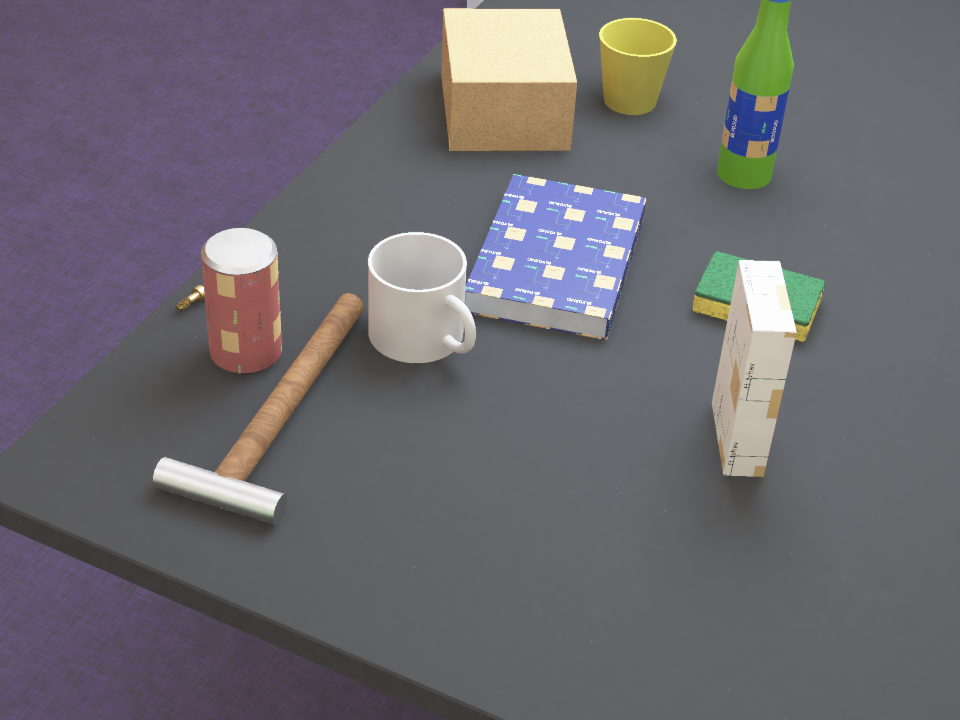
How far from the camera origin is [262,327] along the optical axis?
1395mm

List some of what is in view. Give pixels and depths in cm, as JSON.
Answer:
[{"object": "cup", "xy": [634, 63], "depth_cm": 173.8}, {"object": "box", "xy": [507, 80], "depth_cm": 167.0}]

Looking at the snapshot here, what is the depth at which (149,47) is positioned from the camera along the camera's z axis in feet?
10.426

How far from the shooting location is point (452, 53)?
170.8 cm

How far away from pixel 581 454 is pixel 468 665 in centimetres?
25.3

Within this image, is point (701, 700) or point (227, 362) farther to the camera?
point (227, 362)

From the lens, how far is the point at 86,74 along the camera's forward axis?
308.8cm

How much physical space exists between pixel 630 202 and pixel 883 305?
0.902 feet

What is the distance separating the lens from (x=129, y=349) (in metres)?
1.447

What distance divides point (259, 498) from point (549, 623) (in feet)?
0.843

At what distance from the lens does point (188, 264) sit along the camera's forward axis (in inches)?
104.02

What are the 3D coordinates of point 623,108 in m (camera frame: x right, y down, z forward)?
(0.164, -0.287, 1.789)

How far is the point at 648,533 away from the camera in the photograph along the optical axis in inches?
51.18

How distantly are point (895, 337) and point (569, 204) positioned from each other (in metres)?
0.352

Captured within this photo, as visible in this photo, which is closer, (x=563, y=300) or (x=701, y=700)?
(x=701, y=700)

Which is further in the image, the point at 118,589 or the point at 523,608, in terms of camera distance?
the point at 118,589

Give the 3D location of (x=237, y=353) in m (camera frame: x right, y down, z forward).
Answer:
(-0.218, -0.006, 1.406)

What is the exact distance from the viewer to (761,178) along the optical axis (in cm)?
168.6
